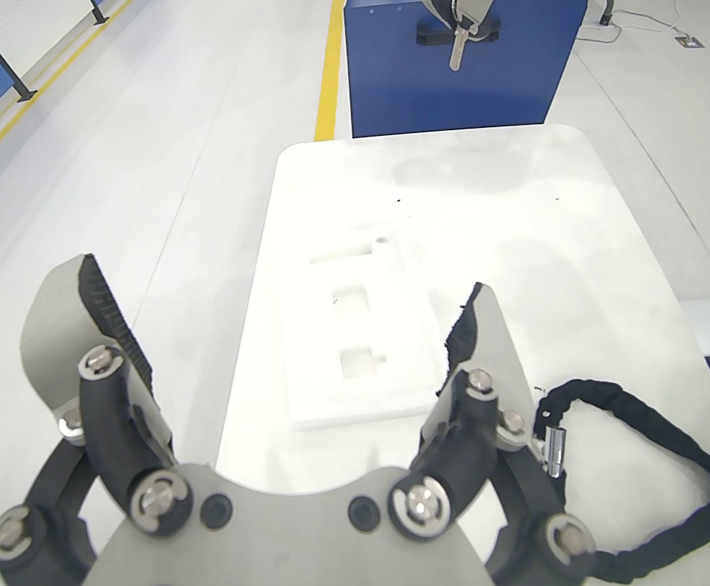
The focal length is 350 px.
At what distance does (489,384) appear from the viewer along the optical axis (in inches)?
3.64

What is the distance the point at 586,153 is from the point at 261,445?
0.732m

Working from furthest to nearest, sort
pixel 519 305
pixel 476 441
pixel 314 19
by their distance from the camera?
pixel 314 19 > pixel 519 305 > pixel 476 441

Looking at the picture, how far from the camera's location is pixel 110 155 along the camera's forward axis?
1.725m

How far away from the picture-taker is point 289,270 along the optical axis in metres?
0.531

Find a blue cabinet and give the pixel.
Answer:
[458,68]

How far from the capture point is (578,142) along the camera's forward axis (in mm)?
688

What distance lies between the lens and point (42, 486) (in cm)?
6.6

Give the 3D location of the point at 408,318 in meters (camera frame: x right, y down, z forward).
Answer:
(0.068, 0.032, 0.478)

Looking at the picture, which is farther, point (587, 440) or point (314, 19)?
point (314, 19)

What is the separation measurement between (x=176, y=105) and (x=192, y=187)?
85.7 cm

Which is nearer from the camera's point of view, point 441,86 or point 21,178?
point 441,86

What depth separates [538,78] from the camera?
2.247 ft

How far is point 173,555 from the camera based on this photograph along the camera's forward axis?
0.052 meters

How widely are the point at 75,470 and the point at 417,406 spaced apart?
378mm

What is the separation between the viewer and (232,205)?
1473 millimetres

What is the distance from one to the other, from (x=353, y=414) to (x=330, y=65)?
2242 mm

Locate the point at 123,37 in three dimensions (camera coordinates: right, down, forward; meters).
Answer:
(-2.097, -2.356, 2.649)
